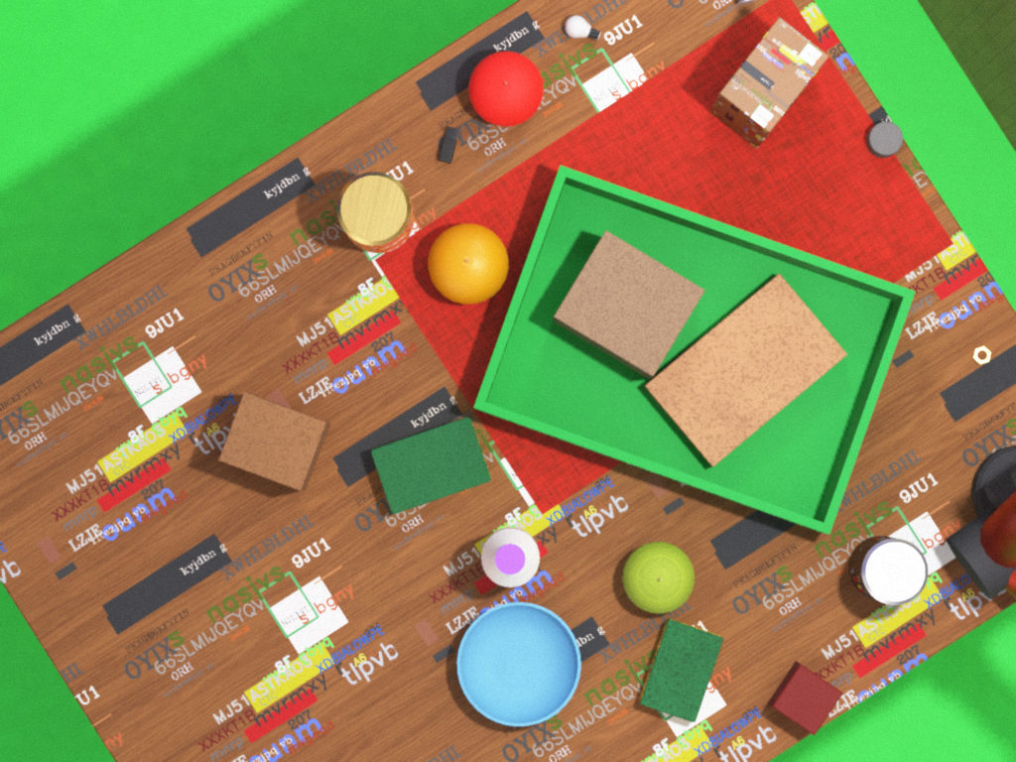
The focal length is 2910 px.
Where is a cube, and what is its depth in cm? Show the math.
Location: (805, 698)
Edge pixels: (782, 683), (828, 713)
Apparent size = √((828 - 782)² + (713 - 683)²) = 55 px
Actual size ≈ 5.6 cm
Distance from the camera = focal length × actual size / apparent size = 2910 × 5.6 / 55 = 296.3 cm
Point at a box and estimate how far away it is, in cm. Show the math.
Location: (274, 442)
Edge pixels: (231, 425), (316, 457)
Apparent size = √((316 - 231)² + (457 - 425)²) = 91 px
Actual size ≈ 9.2 cm
Distance from the camera = focal length × actual size / apparent size = 2910 × 9.2 / 91 = 294.2 cm
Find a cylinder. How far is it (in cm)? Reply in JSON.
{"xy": [884, 139], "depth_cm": 298.0}
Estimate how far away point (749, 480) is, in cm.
299.8
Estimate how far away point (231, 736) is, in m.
2.995
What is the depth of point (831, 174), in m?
3.010
